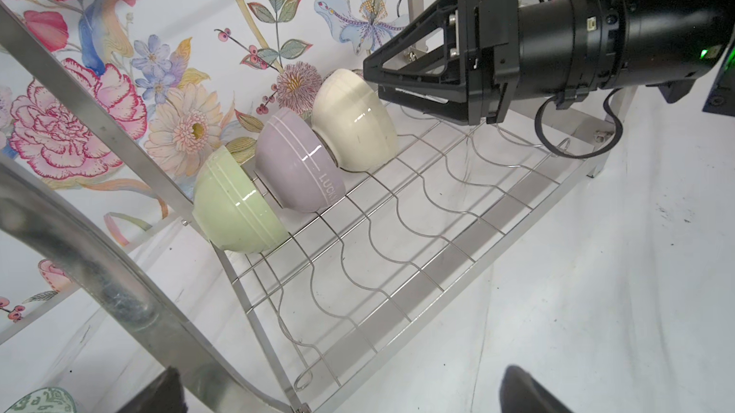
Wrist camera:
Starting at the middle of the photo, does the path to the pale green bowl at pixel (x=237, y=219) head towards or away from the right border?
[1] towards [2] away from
[2]

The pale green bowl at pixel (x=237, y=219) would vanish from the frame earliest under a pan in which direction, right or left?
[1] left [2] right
[2]

